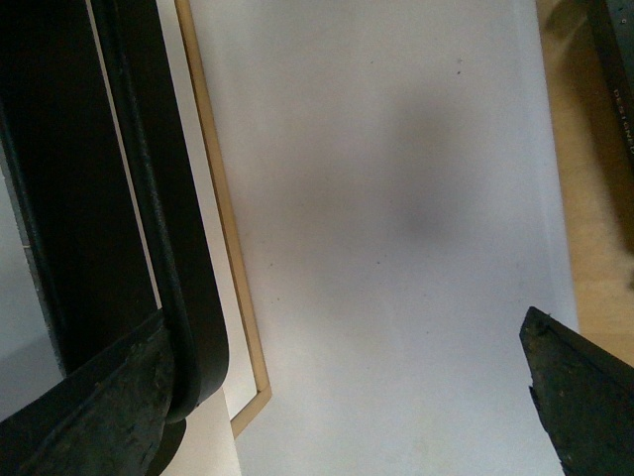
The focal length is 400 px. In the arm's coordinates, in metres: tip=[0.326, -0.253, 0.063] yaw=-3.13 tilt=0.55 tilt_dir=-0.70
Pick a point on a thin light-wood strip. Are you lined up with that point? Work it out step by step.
Thin light-wood strip: pixel (223, 198)
Going straight down, the gripper lands at: (436, 240)
Offset right in the image ≈ -0.153 m
Offset up in the image ≈ 0.018 m
Image right, in the arm's axes = (cos(yaw), sin(yaw)) = (cos(-3.13), sin(-3.13)) = (-1.000, -0.012)
Image up, in the arm's axes = (-sin(yaw), cos(yaw)) = (0.012, -1.000)
Move = offset right * image right + offset up * image up = -0.153 * (-1.000, -0.012) + 0.018 * (0.012, -1.000) = (0.153, -0.016) m
Target = tip + move = (0.326, -0.253) + (0.153, -0.016) = (0.479, -0.269) m
Length of the move = sqrt(0.153^2 + (-0.016)^2) = 0.154 m
Lined up (within 0.02 m)? 0.154 >= 0.02, so no
